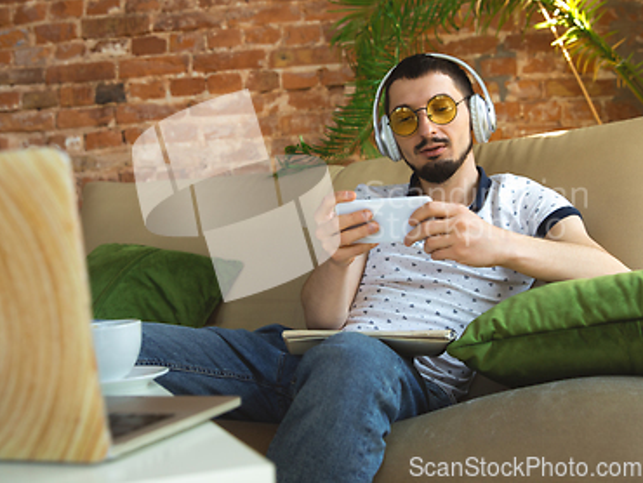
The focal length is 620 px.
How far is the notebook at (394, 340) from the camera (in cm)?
103.5
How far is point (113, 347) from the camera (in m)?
0.591
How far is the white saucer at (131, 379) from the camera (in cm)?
59.7
